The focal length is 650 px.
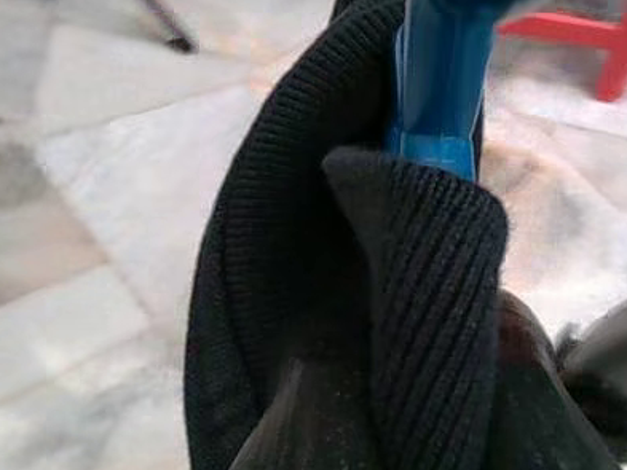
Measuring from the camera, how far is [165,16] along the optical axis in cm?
97.0

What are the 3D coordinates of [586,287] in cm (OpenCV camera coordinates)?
(38.5, 7.5, 88.6)

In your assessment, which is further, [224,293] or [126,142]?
[126,142]

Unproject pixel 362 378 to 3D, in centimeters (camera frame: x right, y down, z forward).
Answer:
(0.5, 1.5, 6.5)

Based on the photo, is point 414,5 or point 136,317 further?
point 136,317

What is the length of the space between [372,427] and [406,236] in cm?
1.8

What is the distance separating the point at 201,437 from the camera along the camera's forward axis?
4.06 inches

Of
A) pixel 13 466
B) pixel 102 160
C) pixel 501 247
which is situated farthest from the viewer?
pixel 102 160

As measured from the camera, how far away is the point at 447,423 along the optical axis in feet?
0.183

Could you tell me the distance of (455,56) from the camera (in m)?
0.068

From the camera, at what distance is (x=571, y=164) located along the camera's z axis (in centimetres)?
97.4

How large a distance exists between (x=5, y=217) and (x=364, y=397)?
940mm

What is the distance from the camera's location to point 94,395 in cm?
79.0

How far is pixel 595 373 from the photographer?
403 mm

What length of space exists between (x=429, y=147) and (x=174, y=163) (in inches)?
35.13

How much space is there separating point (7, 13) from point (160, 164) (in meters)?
0.355

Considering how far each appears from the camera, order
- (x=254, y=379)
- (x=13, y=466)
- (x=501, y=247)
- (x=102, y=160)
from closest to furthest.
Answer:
(x=501, y=247), (x=254, y=379), (x=13, y=466), (x=102, y=160)

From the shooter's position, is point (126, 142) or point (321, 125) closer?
point (321, 125)

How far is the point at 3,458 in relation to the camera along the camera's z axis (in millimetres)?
752

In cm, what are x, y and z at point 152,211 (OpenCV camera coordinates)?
(-22.1, -3.0, 91.2)

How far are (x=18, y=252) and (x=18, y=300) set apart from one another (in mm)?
69

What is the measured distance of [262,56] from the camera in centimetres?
102.3

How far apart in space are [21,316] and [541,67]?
0.857 metres
